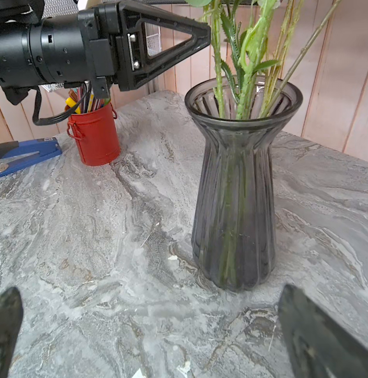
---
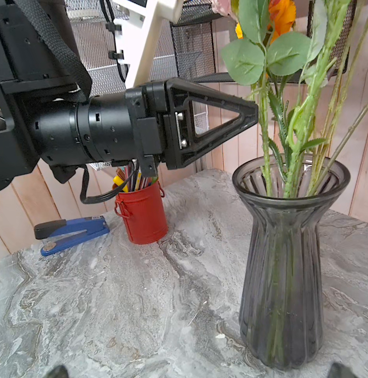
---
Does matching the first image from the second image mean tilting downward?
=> Yes.
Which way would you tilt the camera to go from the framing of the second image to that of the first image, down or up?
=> Down.
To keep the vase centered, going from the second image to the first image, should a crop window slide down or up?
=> Up.
